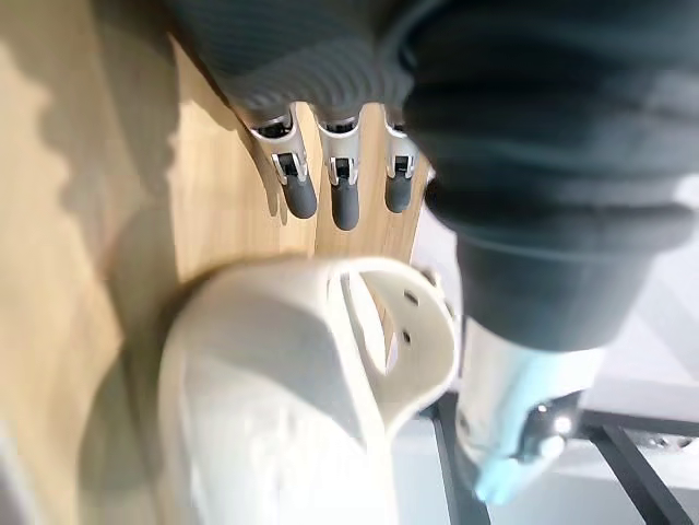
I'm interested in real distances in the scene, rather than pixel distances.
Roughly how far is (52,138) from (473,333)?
7.6cm

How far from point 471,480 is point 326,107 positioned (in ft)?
0.337

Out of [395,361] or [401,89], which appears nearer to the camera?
[401,89]

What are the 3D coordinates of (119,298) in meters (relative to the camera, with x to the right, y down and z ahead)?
(-0.049, 0.006, 0.067)

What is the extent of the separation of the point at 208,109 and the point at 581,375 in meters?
0.096

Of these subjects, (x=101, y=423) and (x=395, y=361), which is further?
(x=395, y=361)

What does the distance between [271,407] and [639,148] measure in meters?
0.100

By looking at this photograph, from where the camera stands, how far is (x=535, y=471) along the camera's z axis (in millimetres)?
81

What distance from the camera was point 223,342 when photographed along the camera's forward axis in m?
0.102

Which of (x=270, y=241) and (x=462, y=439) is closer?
(x=462, y=439)

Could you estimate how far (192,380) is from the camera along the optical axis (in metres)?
0.094

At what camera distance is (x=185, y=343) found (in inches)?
3.88

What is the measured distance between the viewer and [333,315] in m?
0.113

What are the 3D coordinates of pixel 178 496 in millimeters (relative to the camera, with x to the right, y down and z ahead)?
(-51, 63, 92)

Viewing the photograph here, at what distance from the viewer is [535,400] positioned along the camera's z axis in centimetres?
6.3

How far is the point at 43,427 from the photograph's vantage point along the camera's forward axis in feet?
0.190

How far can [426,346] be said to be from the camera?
0.498ft

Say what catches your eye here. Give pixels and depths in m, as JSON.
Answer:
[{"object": "cream slipper", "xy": [296, 406], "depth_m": 0.099}]
